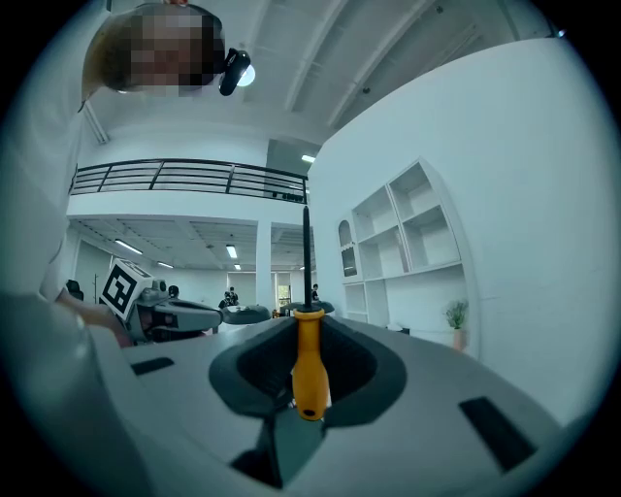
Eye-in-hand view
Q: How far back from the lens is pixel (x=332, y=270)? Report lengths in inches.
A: ~76.2in
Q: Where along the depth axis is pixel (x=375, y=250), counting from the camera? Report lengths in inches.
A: ~48.7in
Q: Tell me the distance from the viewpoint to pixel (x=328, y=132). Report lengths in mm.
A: ~3838mm
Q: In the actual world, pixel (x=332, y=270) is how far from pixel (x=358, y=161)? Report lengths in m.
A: ~1.400m
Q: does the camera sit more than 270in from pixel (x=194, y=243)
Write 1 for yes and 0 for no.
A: 0
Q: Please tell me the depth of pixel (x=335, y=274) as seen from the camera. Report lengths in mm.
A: ~1864mm
